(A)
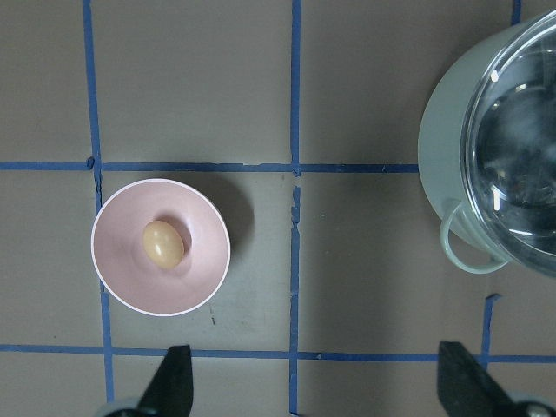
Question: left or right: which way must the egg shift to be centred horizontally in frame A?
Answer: right

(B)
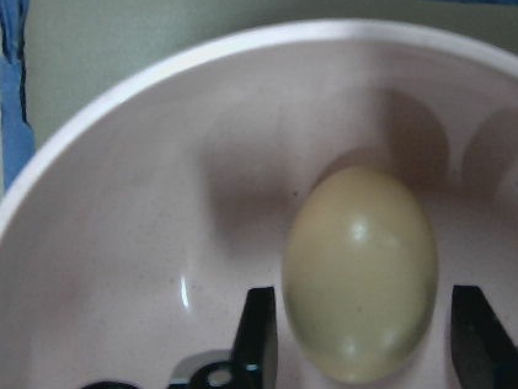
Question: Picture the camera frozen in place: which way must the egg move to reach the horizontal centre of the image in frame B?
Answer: left

